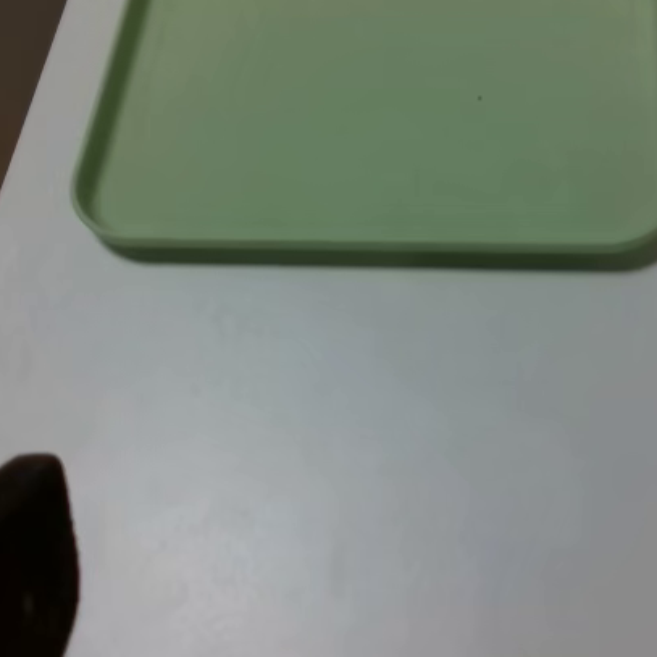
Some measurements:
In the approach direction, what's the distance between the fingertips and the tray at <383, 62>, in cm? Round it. About 35 cm
